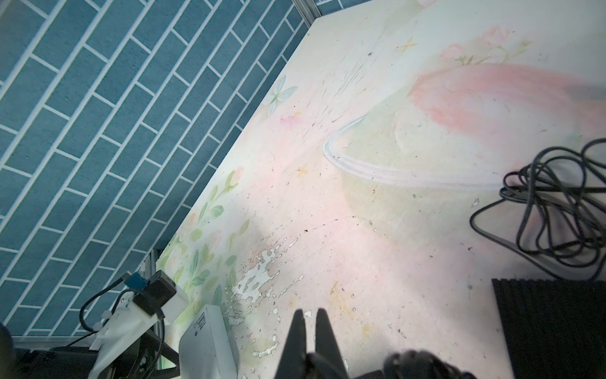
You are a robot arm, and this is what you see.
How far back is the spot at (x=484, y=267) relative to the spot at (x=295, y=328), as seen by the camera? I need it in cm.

7.6

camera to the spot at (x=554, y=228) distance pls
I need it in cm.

14.2

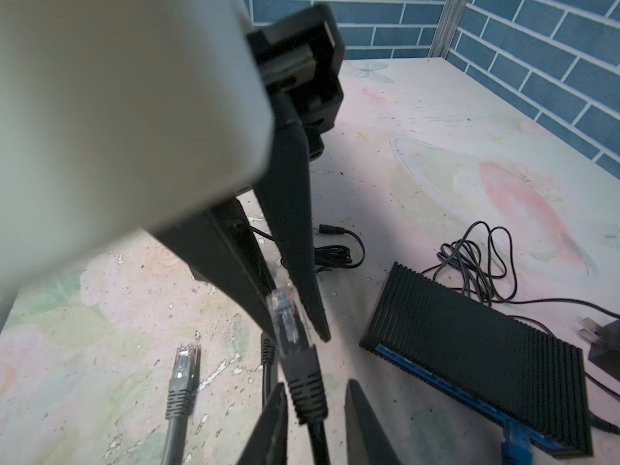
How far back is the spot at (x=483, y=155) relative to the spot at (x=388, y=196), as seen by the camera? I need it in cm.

7.1

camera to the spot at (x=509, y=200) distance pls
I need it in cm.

32.8

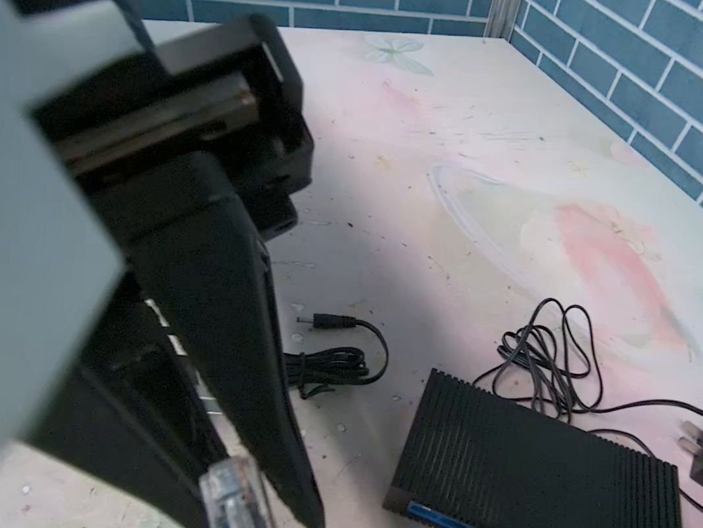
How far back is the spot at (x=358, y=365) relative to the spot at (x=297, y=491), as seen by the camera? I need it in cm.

15.0

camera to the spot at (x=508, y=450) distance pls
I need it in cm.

20.5

